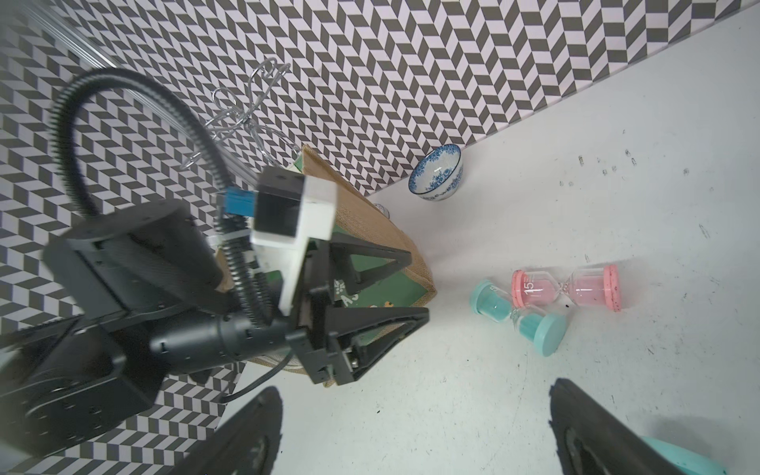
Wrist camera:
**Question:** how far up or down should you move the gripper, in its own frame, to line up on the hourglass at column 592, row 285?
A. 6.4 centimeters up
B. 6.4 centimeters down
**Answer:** B

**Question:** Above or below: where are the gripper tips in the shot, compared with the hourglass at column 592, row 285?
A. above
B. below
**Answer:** B

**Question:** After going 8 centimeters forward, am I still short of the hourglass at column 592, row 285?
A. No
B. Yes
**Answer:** B

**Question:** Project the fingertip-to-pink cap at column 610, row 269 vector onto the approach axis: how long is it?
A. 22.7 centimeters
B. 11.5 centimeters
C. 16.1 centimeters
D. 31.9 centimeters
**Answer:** C

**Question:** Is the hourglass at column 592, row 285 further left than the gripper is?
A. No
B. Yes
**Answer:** A

